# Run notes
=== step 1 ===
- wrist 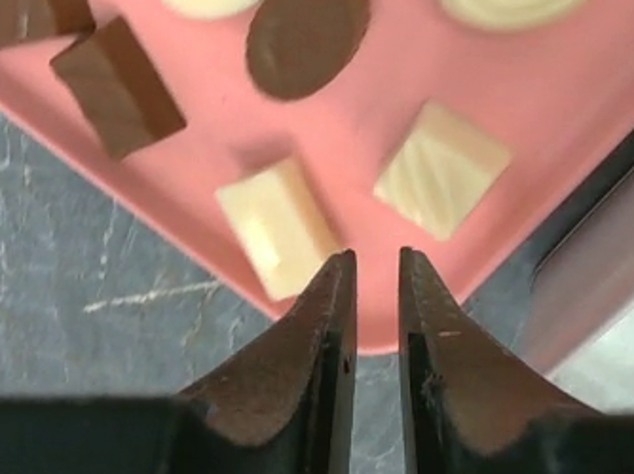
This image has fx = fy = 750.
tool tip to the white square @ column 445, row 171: 4 centimeters
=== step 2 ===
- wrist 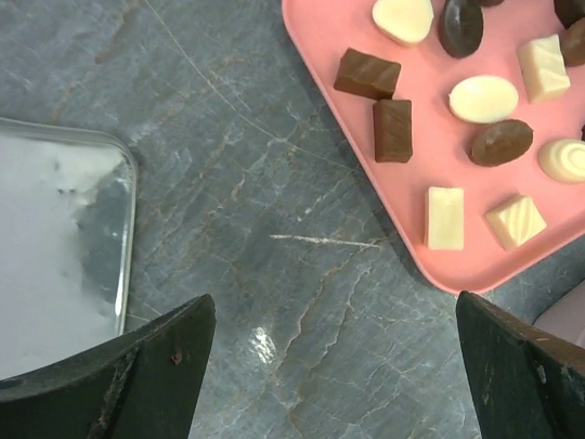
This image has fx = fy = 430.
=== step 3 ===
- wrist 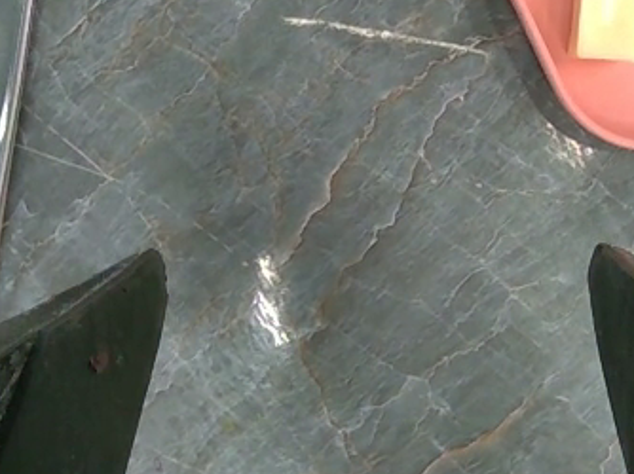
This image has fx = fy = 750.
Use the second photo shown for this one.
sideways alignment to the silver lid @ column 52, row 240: 16 centimeters to the left
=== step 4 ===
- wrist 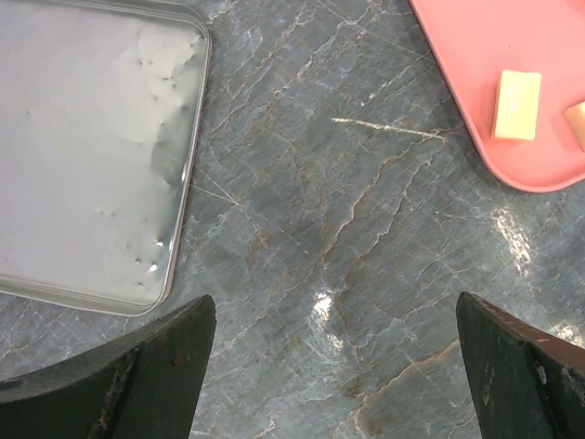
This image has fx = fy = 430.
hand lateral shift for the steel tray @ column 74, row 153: 16 centimeters to the left
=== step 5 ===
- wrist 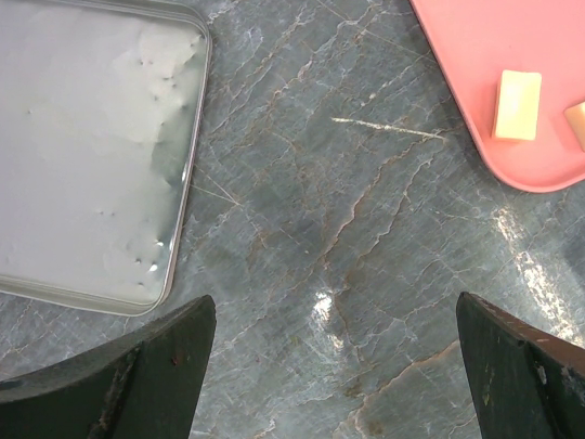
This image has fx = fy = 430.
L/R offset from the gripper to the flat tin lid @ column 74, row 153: 16 centimeters to the left
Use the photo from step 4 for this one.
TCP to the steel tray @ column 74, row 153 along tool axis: 13 centimeters
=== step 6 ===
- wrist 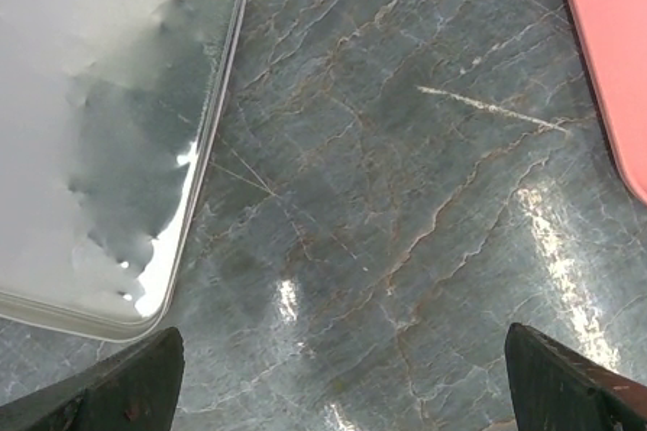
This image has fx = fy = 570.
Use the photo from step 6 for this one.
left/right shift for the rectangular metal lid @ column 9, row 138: 14 centimeters to the left
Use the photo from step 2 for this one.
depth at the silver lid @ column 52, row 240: 24 centimeters
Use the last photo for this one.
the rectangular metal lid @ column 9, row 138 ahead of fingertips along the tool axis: 11 centimeters
